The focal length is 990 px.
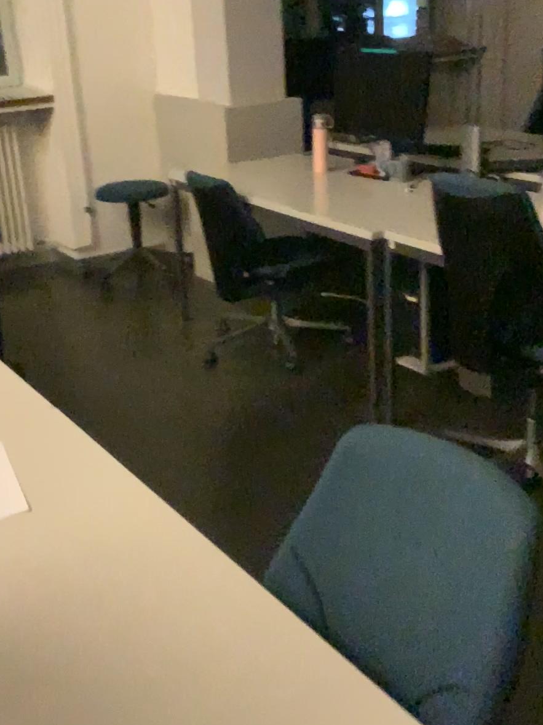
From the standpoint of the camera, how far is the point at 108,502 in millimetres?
1612

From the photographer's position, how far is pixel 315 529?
4.54ft

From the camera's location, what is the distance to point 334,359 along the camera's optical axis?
4.23m

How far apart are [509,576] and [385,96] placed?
335cm

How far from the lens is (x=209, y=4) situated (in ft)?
15.8

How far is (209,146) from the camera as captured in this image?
16.1 ft

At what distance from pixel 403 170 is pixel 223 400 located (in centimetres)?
137

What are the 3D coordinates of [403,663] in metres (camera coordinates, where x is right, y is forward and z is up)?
(0.16, 1.23, -0.37)

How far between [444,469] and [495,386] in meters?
1.79

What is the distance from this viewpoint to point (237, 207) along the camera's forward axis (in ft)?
13.8

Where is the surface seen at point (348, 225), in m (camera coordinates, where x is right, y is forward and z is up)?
(0.26, 3.41, 0.47)

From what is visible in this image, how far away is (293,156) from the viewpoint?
15.5 ft

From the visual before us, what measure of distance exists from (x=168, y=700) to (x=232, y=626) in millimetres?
159

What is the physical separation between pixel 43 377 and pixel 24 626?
2.85 meters

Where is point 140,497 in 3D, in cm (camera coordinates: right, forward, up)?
(-21, 161, -22)

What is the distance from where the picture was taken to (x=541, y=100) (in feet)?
13.1

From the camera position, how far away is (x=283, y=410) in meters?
3.72
